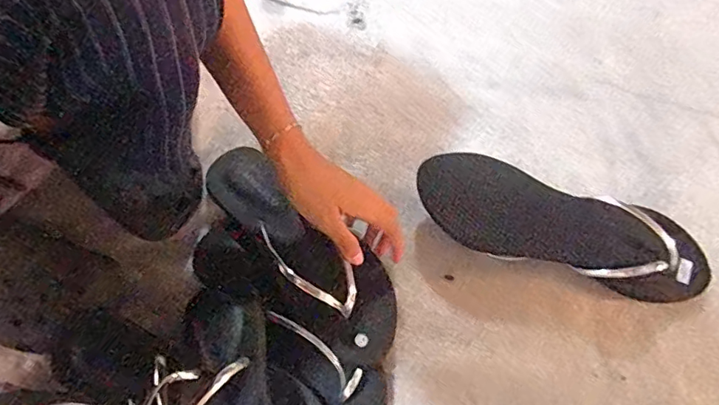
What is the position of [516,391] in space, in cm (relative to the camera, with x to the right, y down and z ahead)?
(15.1, 18.2, 50.5)

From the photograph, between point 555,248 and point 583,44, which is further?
point 583,44

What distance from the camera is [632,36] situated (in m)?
0.630

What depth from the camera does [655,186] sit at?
581mm

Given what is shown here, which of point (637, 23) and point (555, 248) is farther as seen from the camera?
point (637, 23)

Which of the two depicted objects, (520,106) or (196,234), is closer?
(196,234)

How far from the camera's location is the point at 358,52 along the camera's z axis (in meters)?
0.614

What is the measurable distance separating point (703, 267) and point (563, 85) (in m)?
0.244

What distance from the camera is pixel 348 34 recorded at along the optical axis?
624 mm

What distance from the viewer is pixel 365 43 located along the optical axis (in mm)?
621

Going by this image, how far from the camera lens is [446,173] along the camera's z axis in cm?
51.9

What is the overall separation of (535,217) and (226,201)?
30.9 cm

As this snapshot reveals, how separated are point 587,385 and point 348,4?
1.627 feet

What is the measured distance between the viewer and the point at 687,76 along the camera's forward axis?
0.619 m

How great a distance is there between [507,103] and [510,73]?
0.040 metres

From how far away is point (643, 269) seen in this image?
49.9cm

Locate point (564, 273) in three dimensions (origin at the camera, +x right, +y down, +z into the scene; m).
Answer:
(0.210, 0.072, 0.538)

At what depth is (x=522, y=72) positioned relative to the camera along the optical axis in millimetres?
617

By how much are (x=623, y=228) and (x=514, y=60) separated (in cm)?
23.8

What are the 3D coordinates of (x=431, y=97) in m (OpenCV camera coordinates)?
(0.082, -0.121, 0.600)

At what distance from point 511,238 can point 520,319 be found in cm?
8.4
